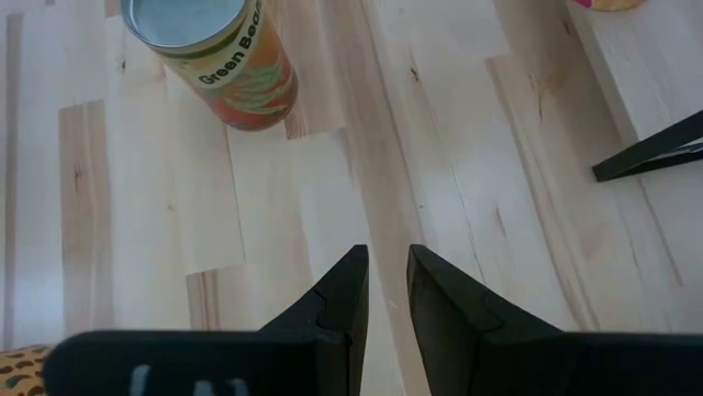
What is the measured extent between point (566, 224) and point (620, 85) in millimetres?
88

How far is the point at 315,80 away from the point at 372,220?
115mm

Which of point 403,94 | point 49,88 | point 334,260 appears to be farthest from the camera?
point 49,88

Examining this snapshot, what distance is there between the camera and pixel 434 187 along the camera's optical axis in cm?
24.4

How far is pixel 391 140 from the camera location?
10.00 inches

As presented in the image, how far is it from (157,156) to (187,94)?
5.3 centimetres

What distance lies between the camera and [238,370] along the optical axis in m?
0.035

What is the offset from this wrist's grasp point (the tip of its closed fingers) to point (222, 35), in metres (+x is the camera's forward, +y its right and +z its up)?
(0.062, -0.075, 0.098)

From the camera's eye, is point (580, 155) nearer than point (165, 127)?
Yes

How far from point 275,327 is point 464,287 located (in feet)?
0.132

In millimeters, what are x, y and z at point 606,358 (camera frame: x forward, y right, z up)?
(34, 24, -15)

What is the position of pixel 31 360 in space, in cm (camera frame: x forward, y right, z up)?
(22.2, -20.4, -9.9)

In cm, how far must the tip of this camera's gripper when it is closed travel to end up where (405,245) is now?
13.1

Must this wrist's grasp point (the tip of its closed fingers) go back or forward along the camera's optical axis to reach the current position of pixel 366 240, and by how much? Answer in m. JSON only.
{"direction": "forward", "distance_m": 0.131}

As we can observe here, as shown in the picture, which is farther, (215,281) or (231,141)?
(231,141)

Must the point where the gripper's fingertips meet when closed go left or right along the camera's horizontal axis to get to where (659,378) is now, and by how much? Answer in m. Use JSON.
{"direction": "right", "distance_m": 0.020}

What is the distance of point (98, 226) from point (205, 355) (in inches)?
11.06

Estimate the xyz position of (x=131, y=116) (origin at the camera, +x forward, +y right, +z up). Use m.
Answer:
(0.274, -0.174, 0.066)

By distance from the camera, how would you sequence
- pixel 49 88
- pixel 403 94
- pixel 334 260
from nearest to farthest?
pixel 334 260
pixel 403 94
pixel 49 88

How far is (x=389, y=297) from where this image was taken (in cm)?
23.1

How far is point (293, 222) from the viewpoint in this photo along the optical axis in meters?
0.246

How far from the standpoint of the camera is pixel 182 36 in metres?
0.170

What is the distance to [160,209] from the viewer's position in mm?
255

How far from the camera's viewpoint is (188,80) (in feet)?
0.654

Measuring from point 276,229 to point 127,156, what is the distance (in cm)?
13.0

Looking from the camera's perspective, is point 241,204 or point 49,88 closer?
point 241,204

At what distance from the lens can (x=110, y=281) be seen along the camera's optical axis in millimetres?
247
